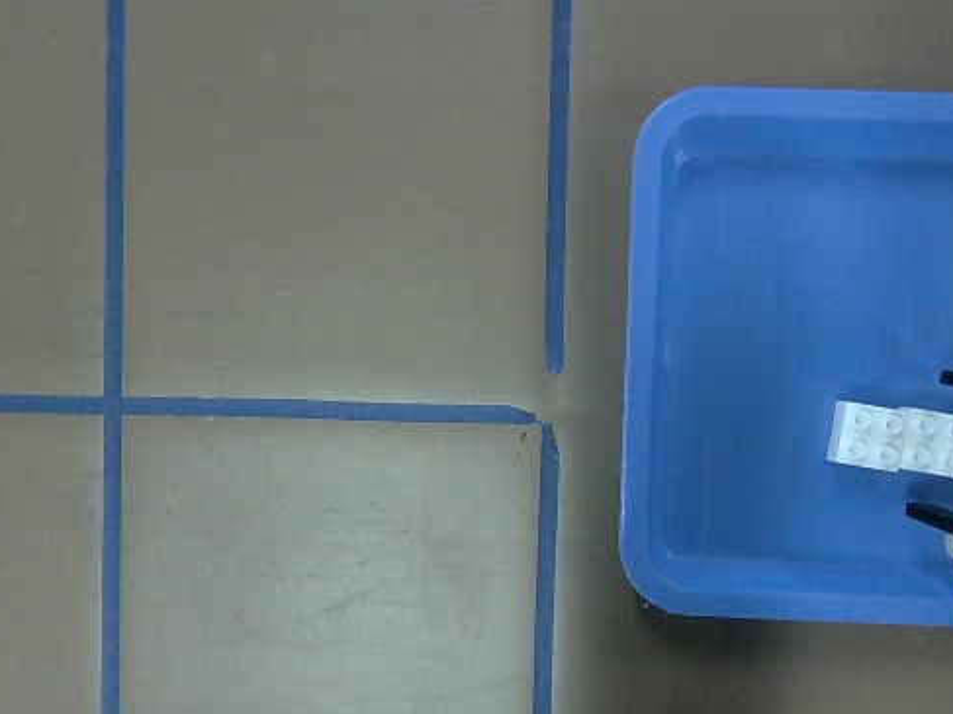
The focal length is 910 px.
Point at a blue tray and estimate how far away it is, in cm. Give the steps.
Position in the image: (840, 245)
Edge pixels: (884, 620), (903, 94)
Span in the image = sqrt((903 - 884)^2 + (620 - 94)^2) = 526 px
Actual span ≈ 26.4 cm
Distance = focal length * actual span / span in the image = 910 * 26.4 / 526 = 45.7 cm
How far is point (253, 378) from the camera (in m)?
0.498
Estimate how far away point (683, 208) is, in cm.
48.5
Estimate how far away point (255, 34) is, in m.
0.490
